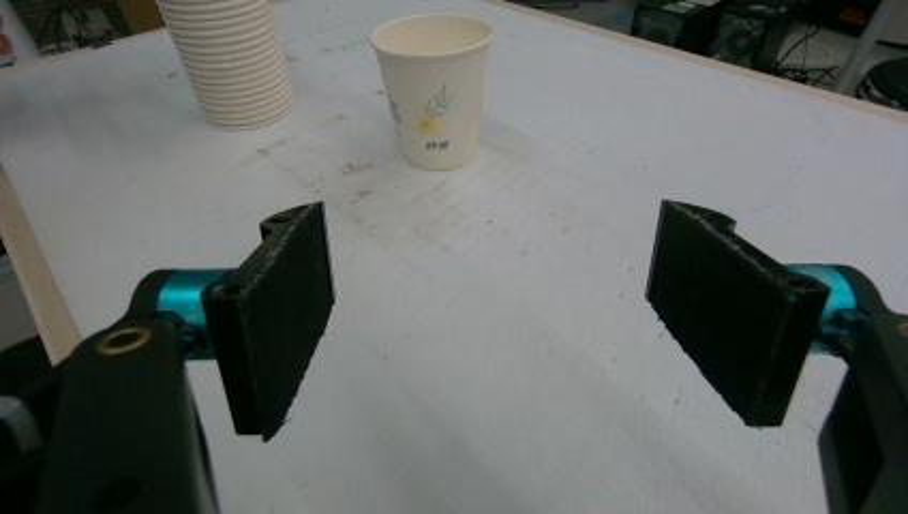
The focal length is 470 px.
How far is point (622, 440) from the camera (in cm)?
18.0
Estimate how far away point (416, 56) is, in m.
0.255
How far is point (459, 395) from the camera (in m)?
0.195
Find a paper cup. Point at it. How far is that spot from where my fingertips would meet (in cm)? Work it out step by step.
Where the fingertips would meet: at (490, 283), depth ~ 11.2 cm
Paper cup: at (414, 63), depth ~ 25.8 cm
Ahead = object depth - fingertip depth = 25.8 - 11.2 = 14.6 cm
Right of the fingertips ~ -3.0 cm
Down from the fingertips ~ -11.4 cm
Straight-line distance = sqrt(ahead**2 + right**2 + down**2) = sqrt(14.6**2 + (-3.0)**2 + (-11.4)**2) = 18.8 cm
